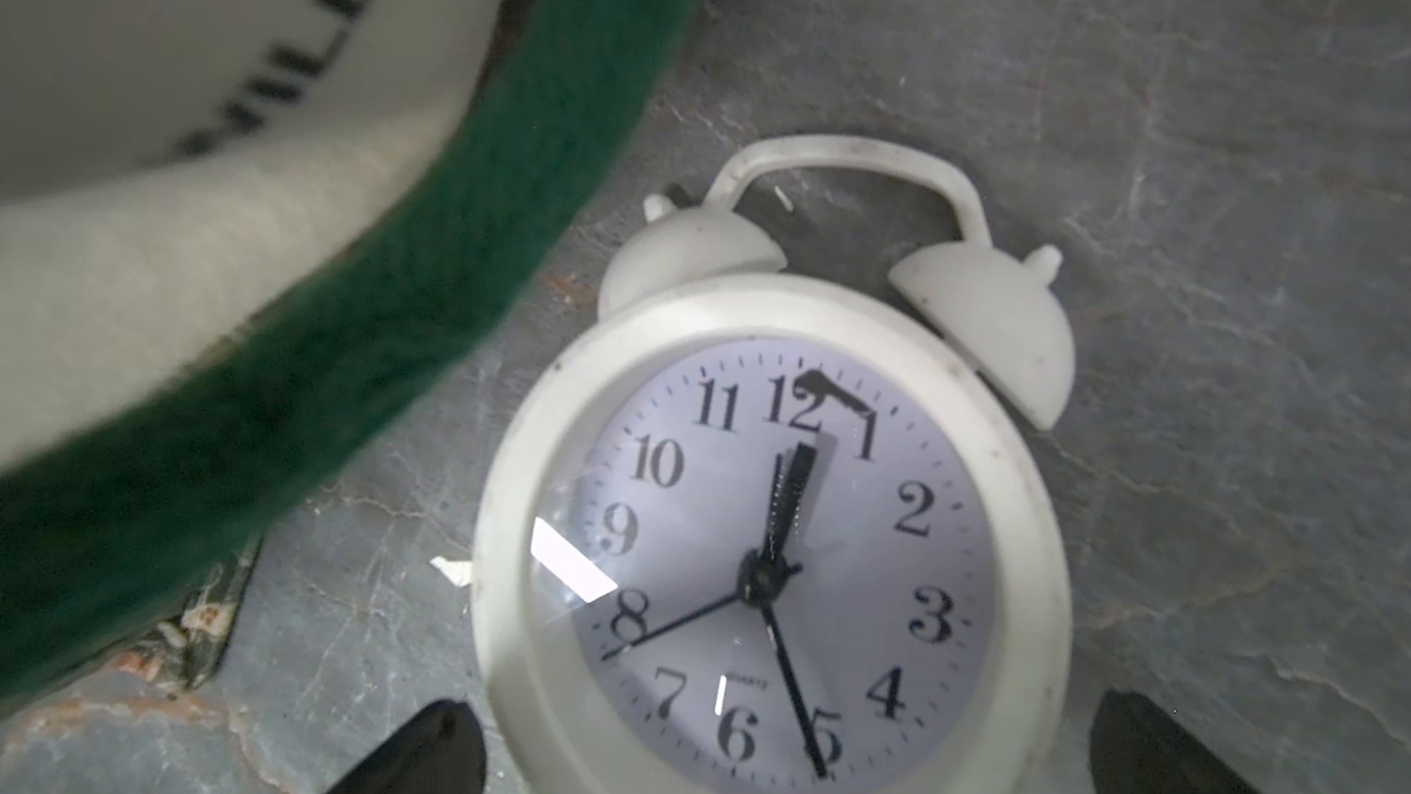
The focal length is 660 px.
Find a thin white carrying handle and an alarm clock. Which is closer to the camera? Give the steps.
Thin white carrying handle: at (815, 151), depth: about 12.6 cm
Alarm clock: at (776, 604), depth: about 9.8 cm
Depths: 9.8 < 12.6
Answer: alarm clock
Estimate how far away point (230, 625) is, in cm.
15.9
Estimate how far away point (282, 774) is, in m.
0.155
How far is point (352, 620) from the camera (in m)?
0.151
